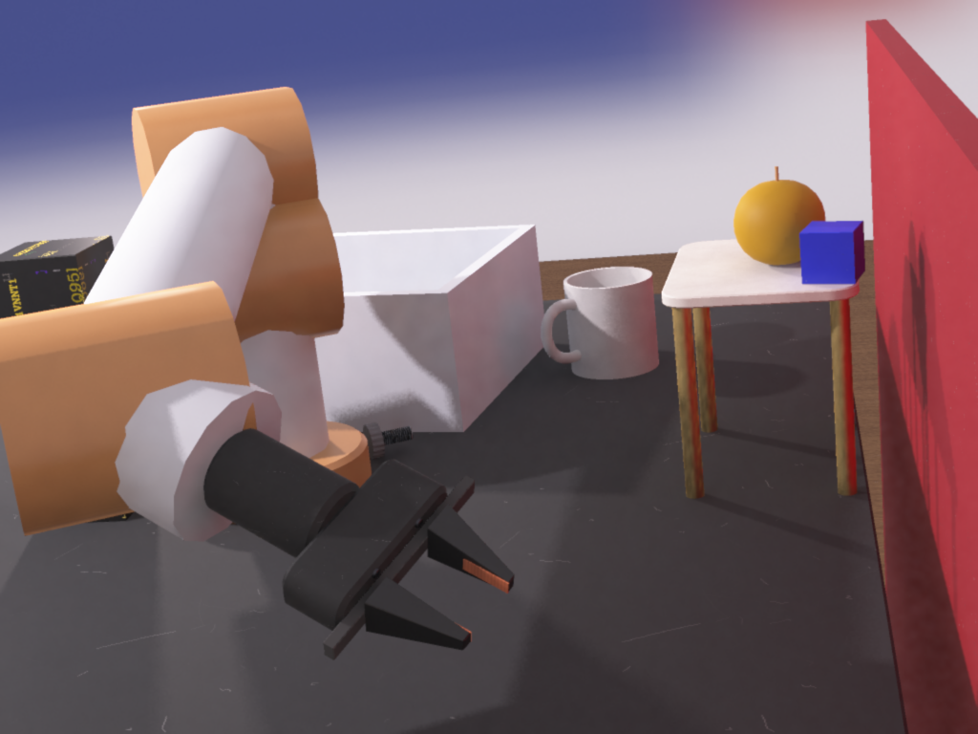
Say whether the block at (x=832, y=252) sits closer to the lens than the mug at (x=606, y=323) does. Answer: yes
What depth does the camera see the bolt at (x=384, y=438) at? Answer: 120 centimetres
What's the depth to the spot at (x=321, y=613)? Answer: 66 centimetres
Of the spot at (x=40, y=377) and the spot at (x=364, y=278), which has the smaller depth? Answer: the spot at (x=40, y=377)
If I'm looking through this camera, how far away is the spot at (x=362, y=276)? Answer: 150 centimetres
